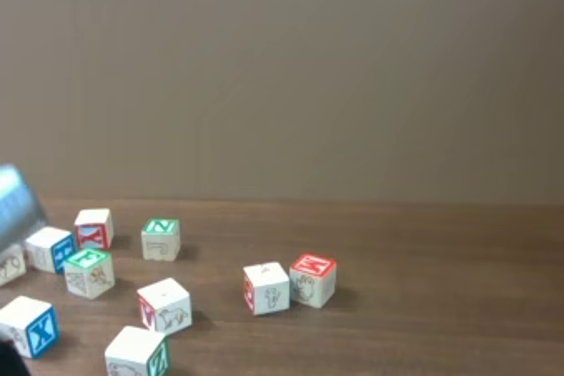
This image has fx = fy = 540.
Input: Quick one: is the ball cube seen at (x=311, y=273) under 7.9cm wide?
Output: Yes.
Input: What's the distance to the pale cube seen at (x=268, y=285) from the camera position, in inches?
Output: Around 16.6in.
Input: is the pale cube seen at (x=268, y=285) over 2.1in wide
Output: No.
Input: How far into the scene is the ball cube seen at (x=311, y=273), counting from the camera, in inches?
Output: Around 17.1in.
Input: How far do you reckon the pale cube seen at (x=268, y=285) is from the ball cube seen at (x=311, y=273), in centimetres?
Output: Around 3.8cm.
